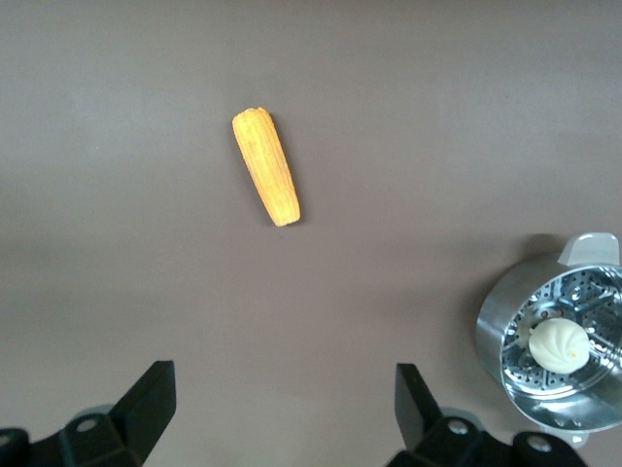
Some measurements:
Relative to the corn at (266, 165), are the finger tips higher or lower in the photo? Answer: lower
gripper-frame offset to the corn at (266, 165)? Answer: 4.5 cm to the left / 11.0 cm up / 32.5 cm forward
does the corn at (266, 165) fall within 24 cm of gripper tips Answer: no
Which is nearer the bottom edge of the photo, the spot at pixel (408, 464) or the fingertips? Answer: the spot at pixel (408, 464)
